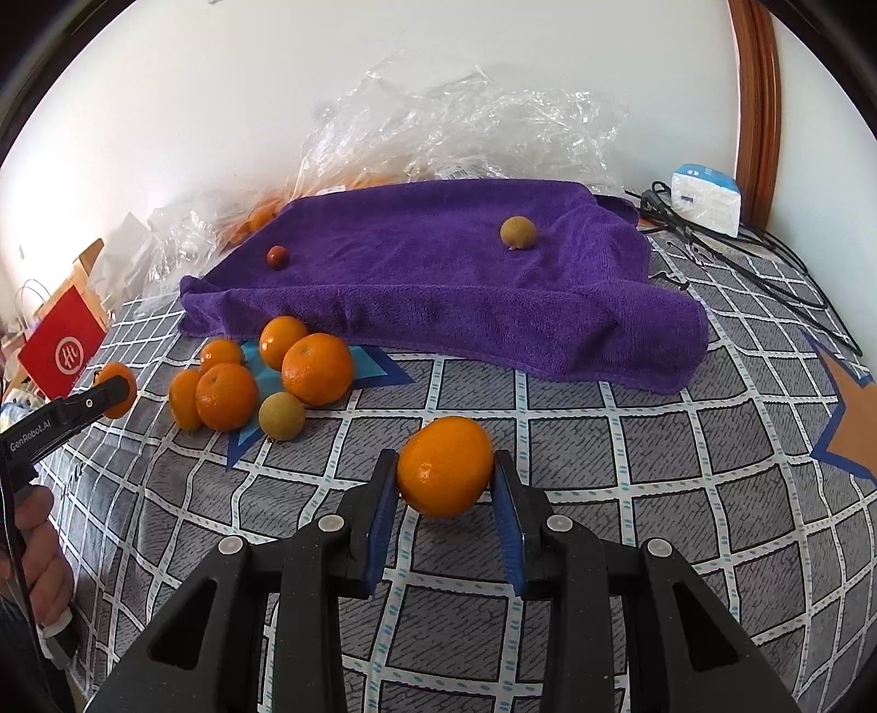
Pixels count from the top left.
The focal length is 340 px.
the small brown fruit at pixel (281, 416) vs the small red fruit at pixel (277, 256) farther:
The small red fruit
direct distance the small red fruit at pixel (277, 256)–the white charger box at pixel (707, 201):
46.0 centimetres
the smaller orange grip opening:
3.0 centimetres
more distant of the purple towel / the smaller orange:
The purple towel
